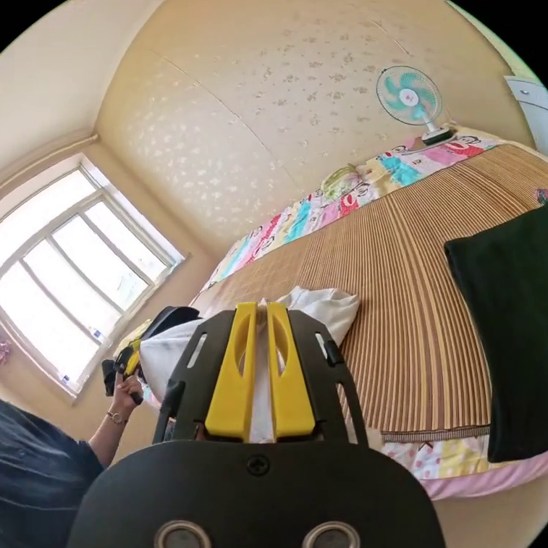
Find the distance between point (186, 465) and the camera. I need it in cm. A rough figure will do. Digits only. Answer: 3
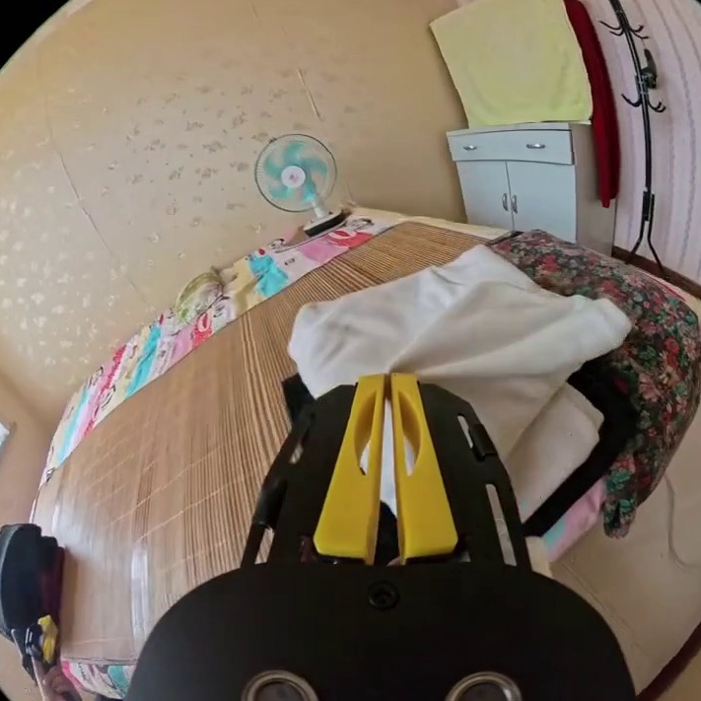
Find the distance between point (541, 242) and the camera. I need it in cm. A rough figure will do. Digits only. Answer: 45
